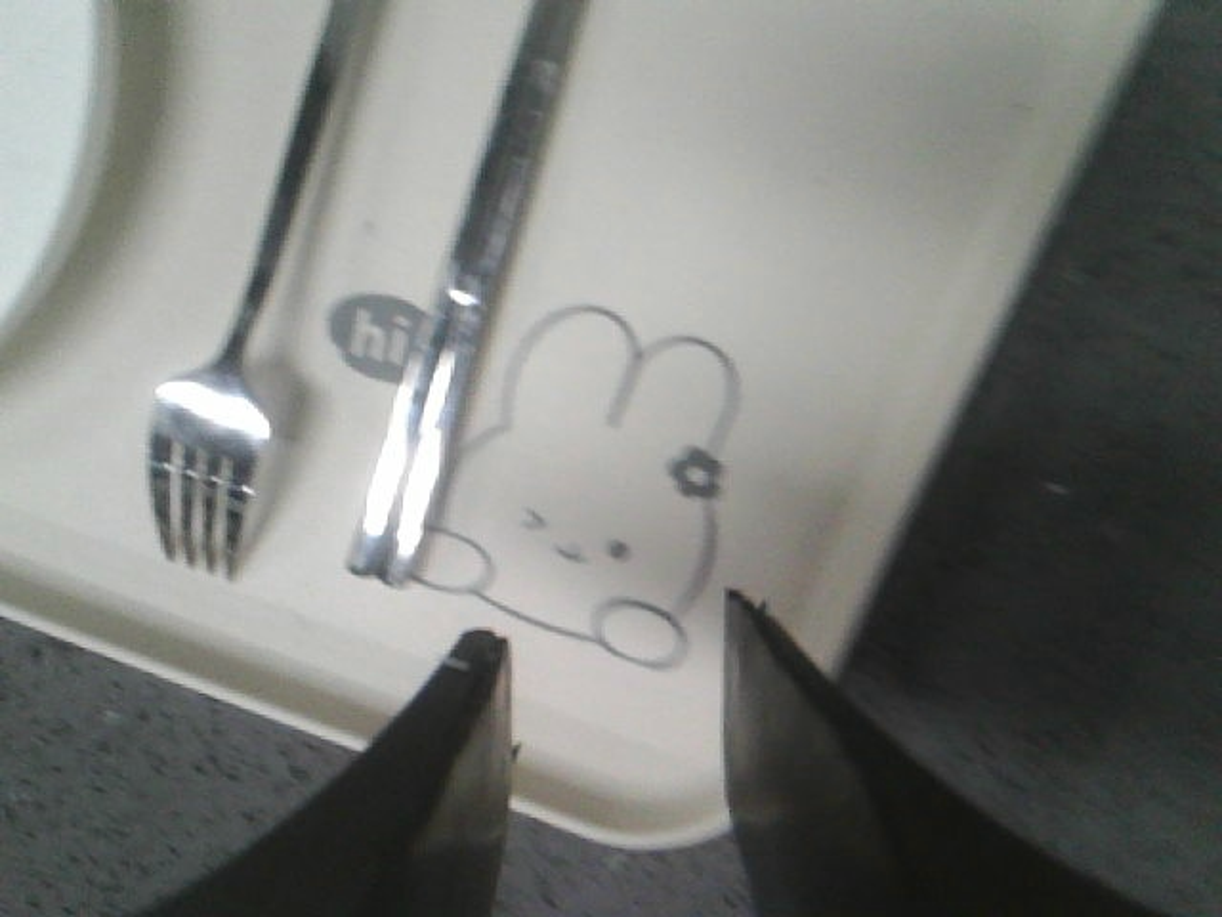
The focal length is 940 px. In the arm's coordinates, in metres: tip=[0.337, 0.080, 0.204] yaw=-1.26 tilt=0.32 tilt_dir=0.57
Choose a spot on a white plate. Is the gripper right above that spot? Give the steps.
White plate: at (58, 67)
Where the gripper would land: (660, 565)
Offset right in the picture: about -0.123 m
Offset up in the picture: about 0.109 m
Picture right, in the arm's axes = (cos(yaw), sin(yaw)) = (cos(-1.26), sin(-1.26)) = (0.306, -0.952)
Picture up, in the arm's axes = (-sin(yaw), cos(yaw)) = (0.952, 0.306)
Move = offset right * picture right + offset up * picture up = -0.123 * (0.306, -0.952) + 0.109 * (0.952, 0.306) = (0.066, 0.150) m
Goal = tip + move = (0.337, 0.080) + (0.066, 0.150) = (0.403, 0.230) m
Distance to move = sqrt(0.066^2 + 0.150^2) = 0.164 m
Lined up (within 0.02 m)? 0.164 >= 0.02, so no
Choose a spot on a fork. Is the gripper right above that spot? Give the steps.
Fork: at (210, 434)
Where the gripper would land: (660, 565)
Offset right in the picture: about -0.091 m
Offset up in the picture: about 0.031 m
Picture right, in the arm's axes = (cos(yaw), sin(yaw)) = (cos(-1.26), sin(-1.26)) = (0.306, -0.952)
Picture up, in the arm's axes = (-sin(yaw), cos(yaw)) = (0.952, 0.306)
Move = offset right * picture right + offset up * picture up = -0.091 * (0.306, -0.952) + 0.031 * (0.952, 0.306) = (0.002, 0.096) m
Goal = tip + move = (0.337, 0.080) + (0.002, 0.096) = (0.339, 0.176) m
Distance to move = sqrt(0.002^2 + 0.096^2) = 0.096 m
Lined up (within 0.02 m)? 0.096 >= 0.02, so no
